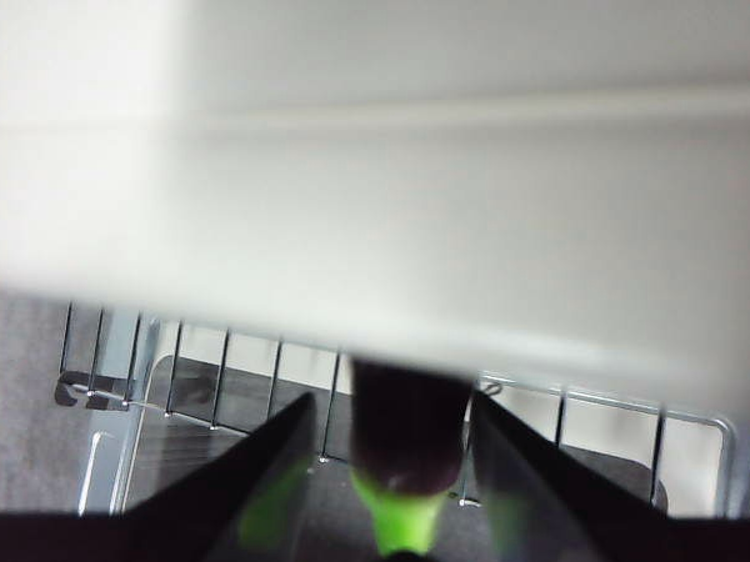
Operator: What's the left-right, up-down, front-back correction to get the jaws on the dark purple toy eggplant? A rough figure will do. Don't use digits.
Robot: Zero centimetres to the right / one centimetre down / zero centimetres forward
